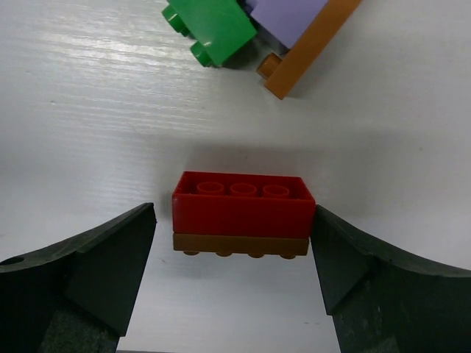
In a coordinate system for this image where y increases upward, would the brown lego at pixel (x=224, y=245) get a higher y value than the green lego at pixel (x=218, y=23)?
=> no
Sweeping your gaze down the frame from its upper edge, which would you notice first, the red-on-tan lego at pixel (x=257, y=216) or the green lego at pixel (x=218, y=23)?
=> the green lego
